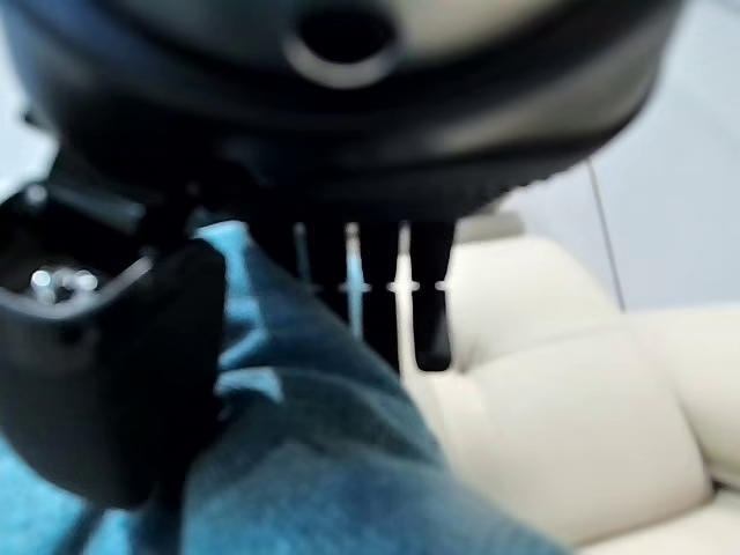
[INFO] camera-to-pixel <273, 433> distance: 6.4 centimetres
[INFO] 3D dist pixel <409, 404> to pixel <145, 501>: 5.6 centimetres
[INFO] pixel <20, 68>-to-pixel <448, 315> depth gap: 6.2 centimetres
